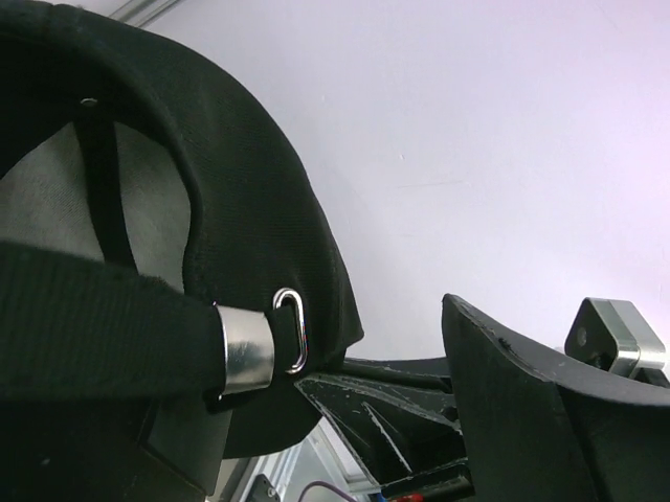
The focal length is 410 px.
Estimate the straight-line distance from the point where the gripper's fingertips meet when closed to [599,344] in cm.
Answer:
13.9

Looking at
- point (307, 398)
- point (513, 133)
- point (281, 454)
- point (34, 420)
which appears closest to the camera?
point (34, 420)

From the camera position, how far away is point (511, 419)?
8.5cm

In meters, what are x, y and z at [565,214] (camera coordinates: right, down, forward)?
(0.360, -0.059, 0.648)

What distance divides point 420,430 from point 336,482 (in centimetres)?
80.0

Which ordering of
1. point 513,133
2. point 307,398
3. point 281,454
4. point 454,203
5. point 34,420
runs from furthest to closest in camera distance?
point 281,454 > point 454,203 > point 513,133 > point 307,398 > point 34,420

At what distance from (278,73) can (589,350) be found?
59.5 centimetres

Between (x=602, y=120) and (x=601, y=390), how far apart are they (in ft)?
2.157

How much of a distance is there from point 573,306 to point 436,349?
254 millimetres

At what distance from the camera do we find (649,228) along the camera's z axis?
0.631 meters

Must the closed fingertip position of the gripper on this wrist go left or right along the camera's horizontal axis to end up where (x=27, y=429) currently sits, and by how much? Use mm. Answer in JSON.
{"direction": "left", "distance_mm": 41}

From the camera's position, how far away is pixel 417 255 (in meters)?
0.722

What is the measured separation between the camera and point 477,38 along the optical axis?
22.73 inches

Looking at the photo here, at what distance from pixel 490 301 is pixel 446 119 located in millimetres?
328

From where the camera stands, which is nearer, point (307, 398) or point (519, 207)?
point (307, 398)

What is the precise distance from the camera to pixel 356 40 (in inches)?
23.92

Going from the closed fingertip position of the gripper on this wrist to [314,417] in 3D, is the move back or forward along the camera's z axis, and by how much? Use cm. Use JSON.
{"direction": "forward", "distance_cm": 9.4}

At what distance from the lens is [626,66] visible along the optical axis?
555 millimetres

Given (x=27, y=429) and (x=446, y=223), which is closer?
(x=27, y=429)

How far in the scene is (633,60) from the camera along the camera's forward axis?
551mm

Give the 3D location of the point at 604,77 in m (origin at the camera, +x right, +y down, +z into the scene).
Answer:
(0.369, -0.243, 0.565)

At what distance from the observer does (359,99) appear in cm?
64.0

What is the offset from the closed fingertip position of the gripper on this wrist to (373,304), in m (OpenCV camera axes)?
(0.061, 0.082, 0.626)

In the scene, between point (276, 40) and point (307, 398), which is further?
point (276, 40)

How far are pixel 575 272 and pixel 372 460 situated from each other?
23.46 inches

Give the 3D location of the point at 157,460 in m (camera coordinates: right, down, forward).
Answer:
(-0.036, 0.041, 0.079)

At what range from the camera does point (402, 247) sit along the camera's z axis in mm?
721
